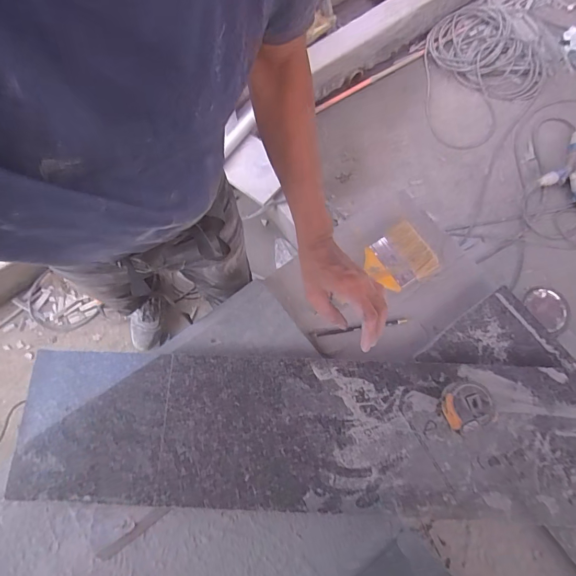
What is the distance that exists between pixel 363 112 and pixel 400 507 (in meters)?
1.770

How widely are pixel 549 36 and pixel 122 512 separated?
283.5 cm

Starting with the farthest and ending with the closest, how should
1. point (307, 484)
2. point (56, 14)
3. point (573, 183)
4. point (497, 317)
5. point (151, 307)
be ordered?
point (573, 183) → point (151, 307) → point (497, 317) → point (307, 484) → point (56, 14)

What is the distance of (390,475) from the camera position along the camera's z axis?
1.815ft

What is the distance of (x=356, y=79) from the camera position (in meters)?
1.884

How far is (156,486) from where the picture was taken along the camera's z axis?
0.548 meters

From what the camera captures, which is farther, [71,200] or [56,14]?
[71,200]

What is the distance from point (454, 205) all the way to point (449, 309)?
119.4 cm

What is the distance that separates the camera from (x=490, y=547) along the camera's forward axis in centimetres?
56.2

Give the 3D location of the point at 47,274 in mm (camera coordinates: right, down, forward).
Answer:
(-960, -55, 1497)

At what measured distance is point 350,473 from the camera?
1.818 ft

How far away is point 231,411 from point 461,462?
35.4cm

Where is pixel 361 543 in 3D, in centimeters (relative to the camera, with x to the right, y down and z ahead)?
(11.1, 38.8, 56.9)

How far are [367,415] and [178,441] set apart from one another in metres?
0.290

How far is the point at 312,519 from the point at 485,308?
448mm

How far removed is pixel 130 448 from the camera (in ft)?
1.852

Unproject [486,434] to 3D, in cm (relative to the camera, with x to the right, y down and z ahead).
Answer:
(30.2, 22.3, 57.0)

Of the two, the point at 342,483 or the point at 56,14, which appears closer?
the point at 56,14

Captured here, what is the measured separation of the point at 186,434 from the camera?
570mm

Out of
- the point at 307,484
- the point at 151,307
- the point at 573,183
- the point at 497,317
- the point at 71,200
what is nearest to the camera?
the point at 71,200

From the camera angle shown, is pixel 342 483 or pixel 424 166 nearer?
pixel 342 483

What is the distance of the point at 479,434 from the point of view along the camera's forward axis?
56.9cm

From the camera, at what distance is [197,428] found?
0.573m
